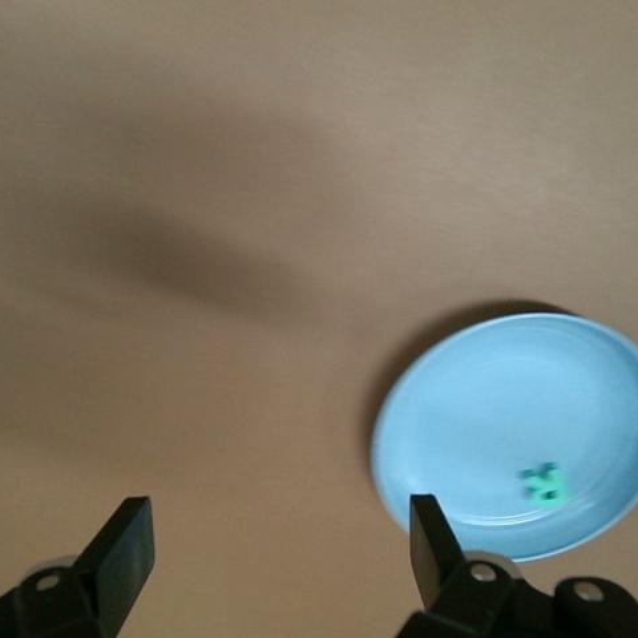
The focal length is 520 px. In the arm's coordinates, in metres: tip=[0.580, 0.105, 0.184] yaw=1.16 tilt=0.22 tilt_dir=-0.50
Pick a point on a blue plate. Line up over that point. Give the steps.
Blue plate: at (529, 419)
Going straight down, the gripper lands at: (301, 318)
Offset right in the picture ≈ 0.160 m
Offset up in the picture ≈ -0.075 m
Picture right, in the arm's axes = (cos(yaw), sin(yaw)) = (cos(1.16), sin(1.16)) = (0.399, 0.917)
Picture up, in the arm's axes = (-sin(yaw), cos(yaw)) = (-0.917, 0.399)
Move = offset right * picture right + offset up * picture up = 0.160 * (0.399, 0.917) + (-0.075) * (-0.917, 0.399) = (0.133, 0.117) m
Goal = tip + move = (0.580, 0.105) + (0.133, 0.117) = (0.713, 0.222) m
Length of the move = sqrt(0.133^2 + 0.117^2) = 0.177 m
Lined up to begin with (within 0.02 m)? 0.177 >= 0.02, so no
